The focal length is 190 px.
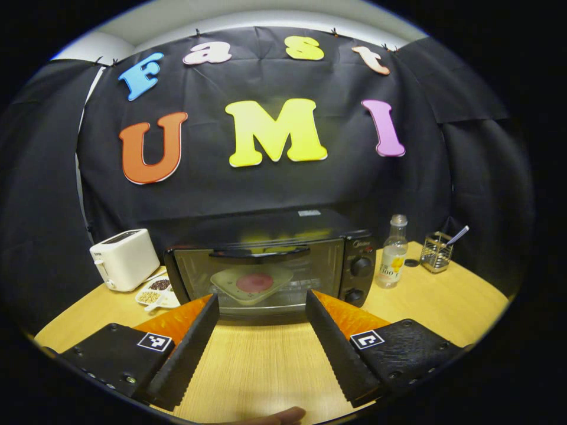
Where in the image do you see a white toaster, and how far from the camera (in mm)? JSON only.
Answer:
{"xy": [125, 258], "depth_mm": 362}

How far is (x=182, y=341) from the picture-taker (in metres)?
0.065

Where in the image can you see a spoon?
(459, 235)

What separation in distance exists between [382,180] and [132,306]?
2.995 ft

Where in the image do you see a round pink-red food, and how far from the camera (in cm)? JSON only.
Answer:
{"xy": [254, 282], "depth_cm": 28.2}

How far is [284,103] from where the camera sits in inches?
22.99

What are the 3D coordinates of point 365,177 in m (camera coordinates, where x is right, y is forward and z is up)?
(0.299, 0.627, 0.140)

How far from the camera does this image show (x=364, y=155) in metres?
0.611

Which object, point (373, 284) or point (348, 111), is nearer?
point (373, 284)

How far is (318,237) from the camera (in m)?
0.270

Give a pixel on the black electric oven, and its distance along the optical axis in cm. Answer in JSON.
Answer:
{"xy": [270, 260], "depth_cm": 24.5}

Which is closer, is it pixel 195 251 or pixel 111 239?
pixel 195 251

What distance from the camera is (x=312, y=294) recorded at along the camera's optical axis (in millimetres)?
138

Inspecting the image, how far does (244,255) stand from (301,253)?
0.257ft

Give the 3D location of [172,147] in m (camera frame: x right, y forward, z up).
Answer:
(-0.394, 0.559, 0.274)

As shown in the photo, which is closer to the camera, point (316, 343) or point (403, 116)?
point (316, 343)

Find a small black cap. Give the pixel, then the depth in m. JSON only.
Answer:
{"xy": [411, 262], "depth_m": 0.464}

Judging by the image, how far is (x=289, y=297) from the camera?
0.951 feet

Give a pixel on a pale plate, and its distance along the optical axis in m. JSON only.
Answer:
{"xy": [228, 289], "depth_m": 0.276}

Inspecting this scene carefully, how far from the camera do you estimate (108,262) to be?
1.019 ft

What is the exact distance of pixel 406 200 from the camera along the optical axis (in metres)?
0.644

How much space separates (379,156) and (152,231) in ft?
2.976

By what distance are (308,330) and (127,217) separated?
754 millimetres
